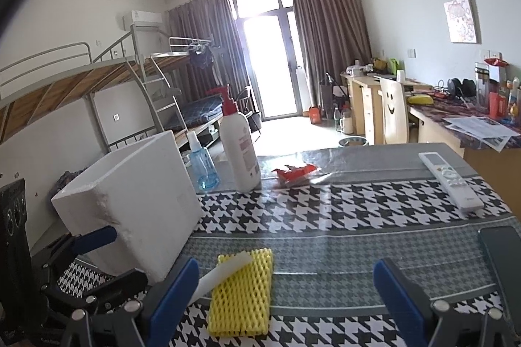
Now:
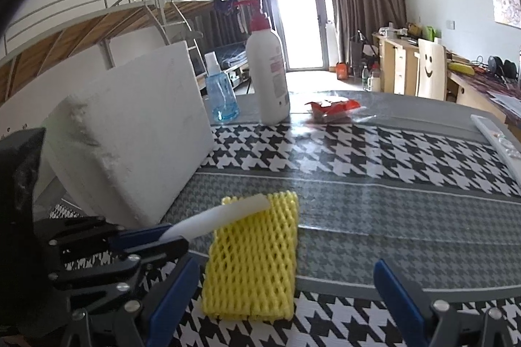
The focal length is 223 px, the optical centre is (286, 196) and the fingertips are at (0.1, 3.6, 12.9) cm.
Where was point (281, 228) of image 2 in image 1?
[260, 275]
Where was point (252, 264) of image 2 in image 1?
[241, 300]
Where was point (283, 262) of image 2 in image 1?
[261, 298]
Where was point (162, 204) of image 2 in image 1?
[167, 263]
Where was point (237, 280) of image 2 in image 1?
[231, 310]
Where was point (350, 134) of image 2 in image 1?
[307, 195]
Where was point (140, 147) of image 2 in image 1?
[148, 223]
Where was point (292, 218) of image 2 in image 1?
[268, 267]
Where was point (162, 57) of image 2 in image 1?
[154, 149]
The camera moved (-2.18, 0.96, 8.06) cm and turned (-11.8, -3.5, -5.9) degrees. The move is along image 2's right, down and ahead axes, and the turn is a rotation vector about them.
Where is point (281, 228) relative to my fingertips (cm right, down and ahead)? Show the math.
In image 1: (260, 275)
Lens distortion: too large to triangulate
Depth by eye ≈ 17.2 cm
Right of the camera = (x − centre x) × depth ÷ focal length = (281 − 286) × 17.2 ÷ 223 = -0.4 cm
Down from the camera = (y − centre y) × depth ÷ focal length = (228 − 196) × 17.2 ÷ 223 = 2.5 cm
From the fingertips = (right, down, depth) − fingertips = (-0.4, 2.5, 17.2) − (0.1, 3.6, 12.9) = (-0.5, -1.1, 4.3) cm
Between the fingers? no
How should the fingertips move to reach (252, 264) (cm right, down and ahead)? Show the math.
In image 1: (241, 300)
Lens distortion: too large to triangulate
Depth by eye ≈ 15.1 cm
Right of the camera ≈ -2.4 cm
Down from the camera ≈ 4.8 cm
From the fingertips = (right, down, depth) − fingertips = (-2.4, 4.8, 15.1) − (0.1, 3.6, 12.9) = (-2.5, 1.2, 2.2) cm
Between the fingers? no
